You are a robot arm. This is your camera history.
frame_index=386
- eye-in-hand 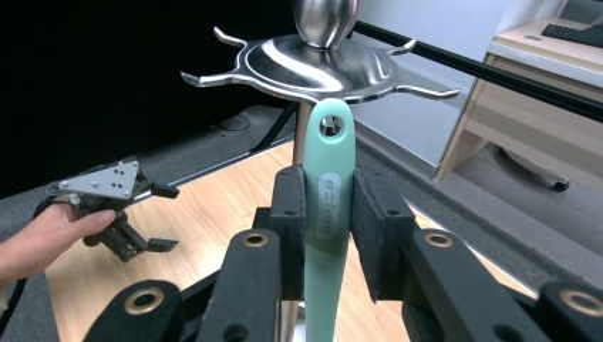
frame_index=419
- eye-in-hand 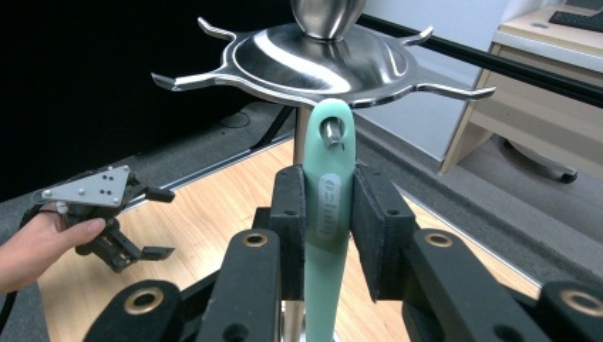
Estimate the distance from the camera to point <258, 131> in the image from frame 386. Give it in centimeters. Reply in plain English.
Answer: In camera coordinates, point <258, 131> in the image from frame 386 has a depth of 195 cm.
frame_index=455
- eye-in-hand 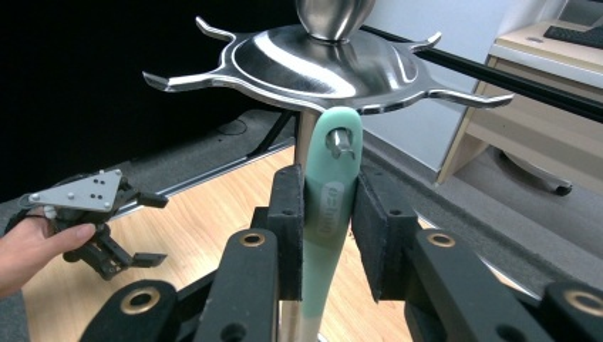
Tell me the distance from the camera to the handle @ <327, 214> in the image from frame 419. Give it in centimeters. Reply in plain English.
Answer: Relative to the camera, the handle @ <327, 214> in the image from frame 419 sits at a depth of 10 cm.
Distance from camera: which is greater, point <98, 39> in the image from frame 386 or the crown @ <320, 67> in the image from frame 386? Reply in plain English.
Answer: Between point <98, 39> in the image from frame 386 and the crown @ <320, 67> in the image from frame 386, the object deeper in the scene is point <98, 39> in the image from frame 386.
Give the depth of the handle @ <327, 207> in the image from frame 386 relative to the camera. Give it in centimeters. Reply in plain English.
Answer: Looking through the camera, the handle @ <327, 207> in the image from frame 386 is about 10 cm away.
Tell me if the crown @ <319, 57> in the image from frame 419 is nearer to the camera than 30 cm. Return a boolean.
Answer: True
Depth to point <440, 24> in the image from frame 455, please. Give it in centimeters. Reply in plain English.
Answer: The z-distance from the camera to point <440, 24> in the image from frame 455 is 129 cm.
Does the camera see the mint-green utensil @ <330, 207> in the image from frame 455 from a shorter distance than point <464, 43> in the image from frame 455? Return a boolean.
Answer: True
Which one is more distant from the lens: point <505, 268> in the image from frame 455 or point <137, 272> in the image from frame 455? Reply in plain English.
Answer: Comparing point <505, 268> in the image from frame 455 with point <137, 272> in the image from frame 455, the object at greater depth is point <505, 268> in the image from frame 455.
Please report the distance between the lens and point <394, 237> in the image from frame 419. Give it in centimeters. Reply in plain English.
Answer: Along the camera's viewing axis, point <394, 237> in the image from frame 419 is 7 cm out.
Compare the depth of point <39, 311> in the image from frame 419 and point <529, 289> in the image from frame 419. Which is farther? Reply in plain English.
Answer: Comparing how far point <39, 311> in the image from frame 419 and point <529, 289> in the image from frame 419 are from the camera, the farther is point <39, 311> in the image from frame 419.
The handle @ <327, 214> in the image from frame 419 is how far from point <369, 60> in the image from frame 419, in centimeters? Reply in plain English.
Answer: The direct distance between point <369, 60> in the image from frame 419 and the handle @ <327, 214> in the image from frame 419 works out to 6 cm.
